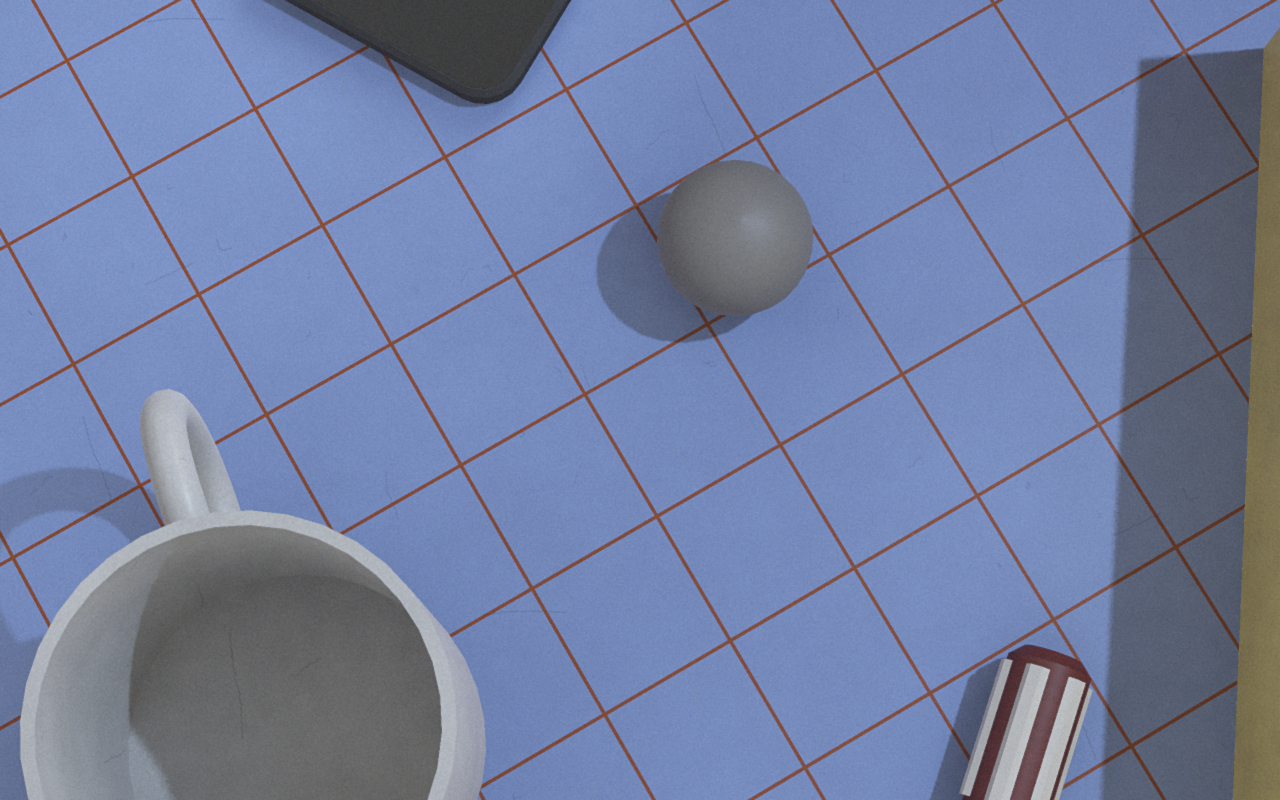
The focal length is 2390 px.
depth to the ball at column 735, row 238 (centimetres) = 56.1
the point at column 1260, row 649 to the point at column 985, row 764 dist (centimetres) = 7.0
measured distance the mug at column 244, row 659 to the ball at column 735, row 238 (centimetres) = 15.5
